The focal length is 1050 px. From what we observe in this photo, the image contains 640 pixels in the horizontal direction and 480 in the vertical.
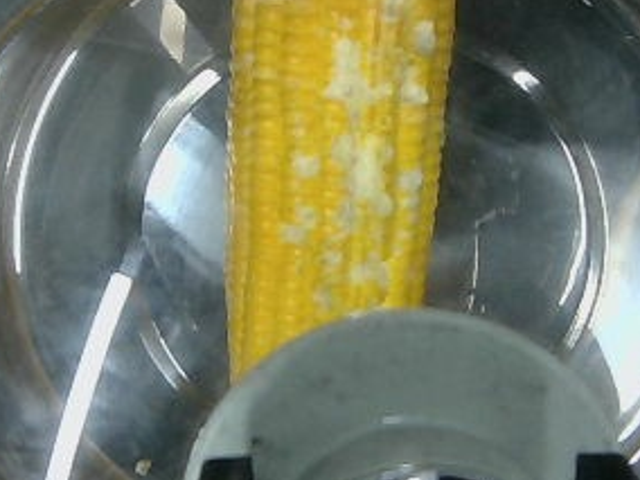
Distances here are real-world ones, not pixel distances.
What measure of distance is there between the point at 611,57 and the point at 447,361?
0.452 ft

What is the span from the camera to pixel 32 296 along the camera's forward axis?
0.28 metres

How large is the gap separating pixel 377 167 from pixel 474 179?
72mm

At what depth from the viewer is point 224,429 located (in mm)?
155

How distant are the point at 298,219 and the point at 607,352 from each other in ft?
0.38

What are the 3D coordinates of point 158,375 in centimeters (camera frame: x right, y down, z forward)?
(-4.6, 3.8, 30.3)

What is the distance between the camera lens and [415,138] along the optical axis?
229 millimetres

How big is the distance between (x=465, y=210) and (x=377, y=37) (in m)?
0.09

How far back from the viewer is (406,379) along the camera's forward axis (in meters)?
0.15

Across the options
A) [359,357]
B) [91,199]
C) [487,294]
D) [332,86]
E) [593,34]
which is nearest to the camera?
[359,357]

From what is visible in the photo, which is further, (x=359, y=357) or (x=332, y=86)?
(x=332, y=86)

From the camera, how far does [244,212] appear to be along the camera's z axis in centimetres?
23.7

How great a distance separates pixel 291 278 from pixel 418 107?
48 millimetres

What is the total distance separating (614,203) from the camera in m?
0.29

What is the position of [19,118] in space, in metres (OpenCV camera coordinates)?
(-0.073, -0.030, 0.254)

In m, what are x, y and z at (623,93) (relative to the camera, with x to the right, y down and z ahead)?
(0.079, -0.038, 0.269)

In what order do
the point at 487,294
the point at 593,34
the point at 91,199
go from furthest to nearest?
the point at 487,294 > the point at 91,199 > the point at 593,34

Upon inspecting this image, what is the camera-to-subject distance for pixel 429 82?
22.7 cm

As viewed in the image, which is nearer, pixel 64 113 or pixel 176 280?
pixel 64 113

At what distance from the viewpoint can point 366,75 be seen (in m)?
0.22

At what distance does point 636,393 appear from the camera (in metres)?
0.29

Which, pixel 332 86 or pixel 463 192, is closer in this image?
pixel 332 86

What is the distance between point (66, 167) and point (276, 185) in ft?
0.24
